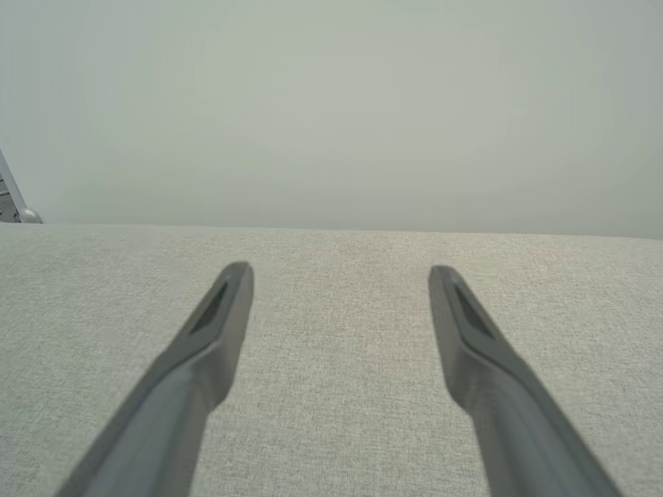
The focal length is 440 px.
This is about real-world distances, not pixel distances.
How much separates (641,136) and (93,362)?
636 millimetres

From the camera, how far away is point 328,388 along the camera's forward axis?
0.289m

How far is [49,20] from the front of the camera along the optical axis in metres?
0.614

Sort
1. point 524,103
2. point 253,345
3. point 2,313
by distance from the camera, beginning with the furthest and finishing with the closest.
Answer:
point 524,103 > point 2,313 > point 253,345

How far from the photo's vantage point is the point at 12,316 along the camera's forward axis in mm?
362

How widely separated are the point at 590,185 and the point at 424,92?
0.834 ft

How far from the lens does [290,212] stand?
706 mm

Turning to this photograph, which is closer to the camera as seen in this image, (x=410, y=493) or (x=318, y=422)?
(x=410, y=493)

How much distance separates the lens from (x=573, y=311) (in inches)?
13.80

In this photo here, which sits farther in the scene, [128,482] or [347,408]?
[347,408]

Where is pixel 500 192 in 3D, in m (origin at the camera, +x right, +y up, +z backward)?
(0.235, 0.079, -0.612)

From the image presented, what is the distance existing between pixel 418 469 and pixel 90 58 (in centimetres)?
69.4

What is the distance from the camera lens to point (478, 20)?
50.0 cm

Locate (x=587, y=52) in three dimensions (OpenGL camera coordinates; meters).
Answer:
(0.295, 0.226, -0.495)

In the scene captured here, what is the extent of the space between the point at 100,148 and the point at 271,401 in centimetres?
62.1

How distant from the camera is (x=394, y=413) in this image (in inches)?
10.70

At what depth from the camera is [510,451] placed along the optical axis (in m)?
0.067

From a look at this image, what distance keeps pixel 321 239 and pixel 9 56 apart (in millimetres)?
610

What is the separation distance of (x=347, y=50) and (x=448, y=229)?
0.964 ft

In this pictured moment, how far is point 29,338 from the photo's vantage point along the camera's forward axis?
1.106 feet

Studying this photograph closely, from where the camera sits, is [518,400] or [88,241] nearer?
[518,400]

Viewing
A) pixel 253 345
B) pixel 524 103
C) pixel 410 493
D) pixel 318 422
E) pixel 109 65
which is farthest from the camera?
pixel 109 65

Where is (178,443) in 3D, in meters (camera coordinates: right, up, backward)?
(-0.024, -0.031, -0.069)
